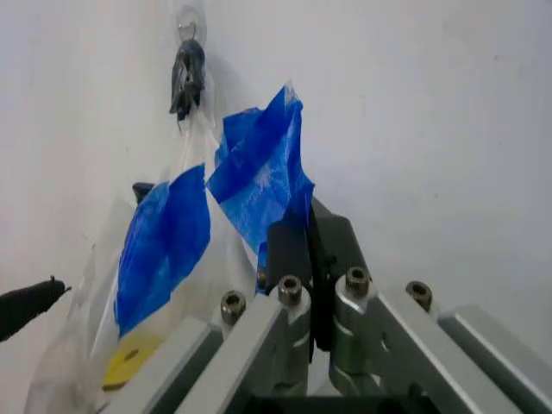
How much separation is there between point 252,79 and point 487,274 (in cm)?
27.0

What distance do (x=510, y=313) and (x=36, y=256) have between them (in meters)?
0.689

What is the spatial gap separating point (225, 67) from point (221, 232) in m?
0.144

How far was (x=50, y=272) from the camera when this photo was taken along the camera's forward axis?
0.495 metres

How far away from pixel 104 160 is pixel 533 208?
0.489 metres

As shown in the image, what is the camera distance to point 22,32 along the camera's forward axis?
1.289 ft

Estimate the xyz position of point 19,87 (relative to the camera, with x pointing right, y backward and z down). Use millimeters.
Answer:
(-383, -419, -137)

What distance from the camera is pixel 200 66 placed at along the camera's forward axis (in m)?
0.288

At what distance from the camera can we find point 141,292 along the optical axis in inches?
7.93

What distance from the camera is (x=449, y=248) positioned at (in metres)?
0.264

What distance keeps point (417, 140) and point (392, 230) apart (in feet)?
0.227

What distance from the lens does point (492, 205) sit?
244mm

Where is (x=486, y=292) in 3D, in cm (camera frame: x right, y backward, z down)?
(20.1, -26.0, 5.9)

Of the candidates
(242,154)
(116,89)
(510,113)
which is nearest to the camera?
(242,154)

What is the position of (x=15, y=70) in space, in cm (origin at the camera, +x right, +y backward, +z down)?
(-38.2, -41.3, -15.5)

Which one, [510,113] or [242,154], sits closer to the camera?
[242,154]

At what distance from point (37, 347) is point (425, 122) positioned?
73.9 cm

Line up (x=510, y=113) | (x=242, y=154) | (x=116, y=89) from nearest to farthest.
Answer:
(x=242, y=154) < (x=510, y=113) < (x=116, y=89)

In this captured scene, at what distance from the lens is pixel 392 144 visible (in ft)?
0.864

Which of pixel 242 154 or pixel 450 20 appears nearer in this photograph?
pixel 242 154

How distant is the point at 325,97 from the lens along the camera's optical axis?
0.276 meters

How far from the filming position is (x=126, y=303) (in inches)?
7.73

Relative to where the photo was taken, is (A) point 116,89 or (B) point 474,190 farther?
(A) point 116,89
